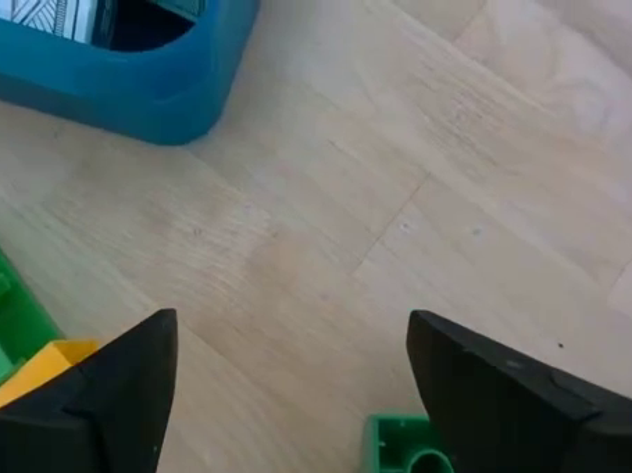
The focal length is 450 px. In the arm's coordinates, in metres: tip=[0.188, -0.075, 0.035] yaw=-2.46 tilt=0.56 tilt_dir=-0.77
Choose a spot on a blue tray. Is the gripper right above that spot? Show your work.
Blue tray: pixel (142, 95)
Going straight down, the gripper lands at: (295, 333)
Error right in the picture ≈ -0.036 m
Error up in the picture ≈ 0.055 m
Picture right, in the arm's axes = (cos(yaw), sin(yaw)) = (cos(-2.46), sin(-2.46)) = (-0.777, -0.630)
Picture up, in the arm's axes = (-sin(yaw), cos(yaw)) = (0.630, -0.777)
Move = error right · picture right + error up · picture up = -0.036 · (-0.777, -0.630) + 0.055 · (0.630, -0.777) = (0.063, -0.020) m
Goal = tip + move = (0.188, -0.075) + (0.063, -0.020) = (0.251, -0.095) m
Distance to move = √(0.063² + (-0.020)²) = 0.066 m
Lined up (within 0.02 m)? 0.066 ≥ 0.02, so no
